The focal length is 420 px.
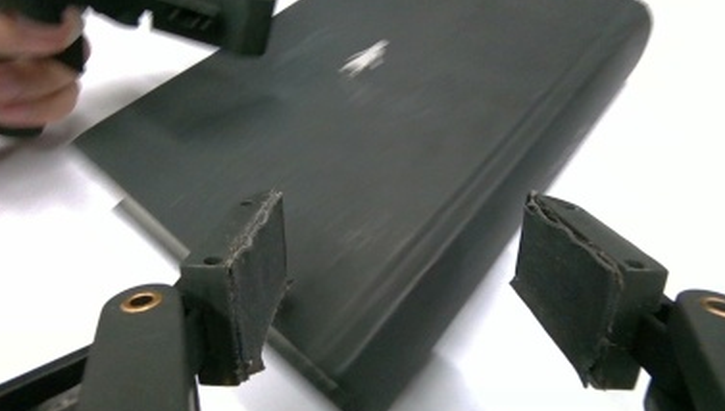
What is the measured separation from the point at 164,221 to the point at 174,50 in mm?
191

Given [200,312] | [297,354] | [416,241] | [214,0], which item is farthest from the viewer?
[214,0]

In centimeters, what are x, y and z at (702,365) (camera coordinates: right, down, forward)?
(4.4, 2.1, 5.3)

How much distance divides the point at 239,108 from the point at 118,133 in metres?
0.053

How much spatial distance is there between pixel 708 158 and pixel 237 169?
0.653 ft

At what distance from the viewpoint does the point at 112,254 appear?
0.181m

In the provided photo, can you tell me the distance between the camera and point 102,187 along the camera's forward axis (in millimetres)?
205

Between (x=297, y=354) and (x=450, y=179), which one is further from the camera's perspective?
(x=450, y=179)

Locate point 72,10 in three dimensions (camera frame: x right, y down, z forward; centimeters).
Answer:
(-12.9, -8.7, 18.6)

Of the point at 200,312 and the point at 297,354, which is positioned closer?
the point at 200,312

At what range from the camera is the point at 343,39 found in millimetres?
205

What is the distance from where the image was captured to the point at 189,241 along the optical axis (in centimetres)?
12.7

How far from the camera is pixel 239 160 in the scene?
161 mm

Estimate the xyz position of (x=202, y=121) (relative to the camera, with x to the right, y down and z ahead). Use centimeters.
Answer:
(-6.8, -3.6, 17.9)

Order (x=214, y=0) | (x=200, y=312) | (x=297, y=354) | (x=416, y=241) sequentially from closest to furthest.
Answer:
1. (x=200, y=312)
2. (x=297, y=354)
3. (x=416, y=241)
4. (x=214, y=0)

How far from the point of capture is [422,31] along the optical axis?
200 millimetres

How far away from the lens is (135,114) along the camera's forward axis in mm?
188

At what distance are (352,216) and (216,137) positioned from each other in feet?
0.261

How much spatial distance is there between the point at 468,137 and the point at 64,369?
13.3 cm

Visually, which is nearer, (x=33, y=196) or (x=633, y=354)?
(x=633, y=354)

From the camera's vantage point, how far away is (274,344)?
3.77 inches

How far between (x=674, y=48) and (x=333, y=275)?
24.2 cm

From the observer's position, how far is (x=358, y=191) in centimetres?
13.4
